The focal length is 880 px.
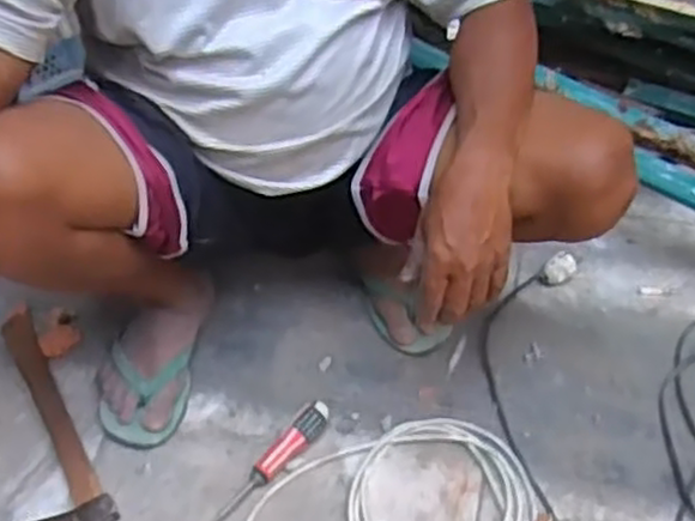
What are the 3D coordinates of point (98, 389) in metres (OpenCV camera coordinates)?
(-0.300, 0.156, 1.054)

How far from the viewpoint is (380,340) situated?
110.6cm

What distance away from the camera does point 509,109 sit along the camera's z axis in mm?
857

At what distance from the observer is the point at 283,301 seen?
3.831 ft

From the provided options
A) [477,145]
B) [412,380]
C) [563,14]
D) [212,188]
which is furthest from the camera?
[563,14]

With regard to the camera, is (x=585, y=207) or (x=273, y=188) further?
(x=273, y=188)

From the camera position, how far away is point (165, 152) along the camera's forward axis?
2.960 ft

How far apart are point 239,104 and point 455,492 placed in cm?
47.5

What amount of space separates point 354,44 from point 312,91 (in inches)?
2.66

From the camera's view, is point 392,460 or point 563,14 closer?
point 392,460

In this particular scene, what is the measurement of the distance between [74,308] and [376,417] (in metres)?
0.431

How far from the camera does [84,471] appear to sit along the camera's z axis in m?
0.984

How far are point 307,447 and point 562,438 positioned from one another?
11.56 inches

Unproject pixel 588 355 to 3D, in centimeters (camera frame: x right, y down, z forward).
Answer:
(30.2, 11.8, 108.9)

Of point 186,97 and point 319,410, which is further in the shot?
point 319,410

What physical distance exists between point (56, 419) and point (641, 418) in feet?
2.258

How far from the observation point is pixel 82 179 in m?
0.777

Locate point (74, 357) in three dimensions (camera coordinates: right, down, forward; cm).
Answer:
(-34.2, 12.2, 109.7)

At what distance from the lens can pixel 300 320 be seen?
114.2cm

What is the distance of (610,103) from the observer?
1228 millimetres

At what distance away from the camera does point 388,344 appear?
1.100 m

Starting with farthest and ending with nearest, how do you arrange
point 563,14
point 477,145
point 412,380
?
point 563,14 > point 412,380 > point 477,145

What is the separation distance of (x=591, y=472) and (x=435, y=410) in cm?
18.7
